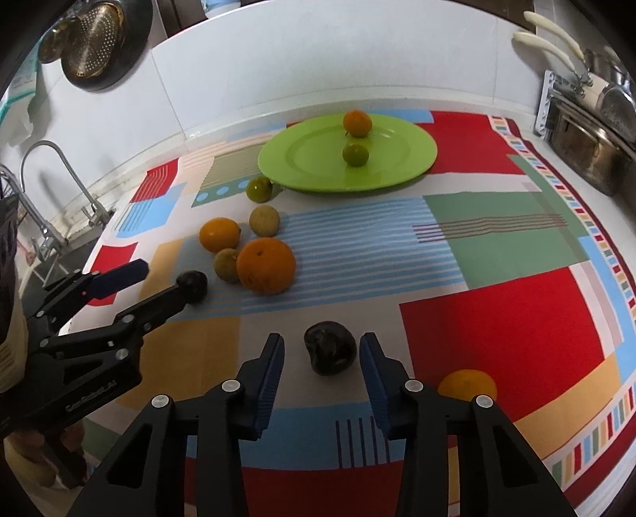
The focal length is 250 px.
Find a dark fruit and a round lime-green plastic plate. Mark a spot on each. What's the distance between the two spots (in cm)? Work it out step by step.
Dark fruit: at (332, 347), depth ≈ 12.5 cm
Round lime-green plastic plate: at (303, 156), depth ≈ 28.4 cm
Gap across the image ≈ 18.8 cm
Depth gap = 28.4 - 12.5 = 15.9 cm
Total distance = √(gap across the image² + depth gap²) = √(18.8² + 15.9²) = 24.6 cm
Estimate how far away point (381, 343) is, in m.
0.14
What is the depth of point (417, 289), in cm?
16.2
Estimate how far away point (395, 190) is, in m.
0.23
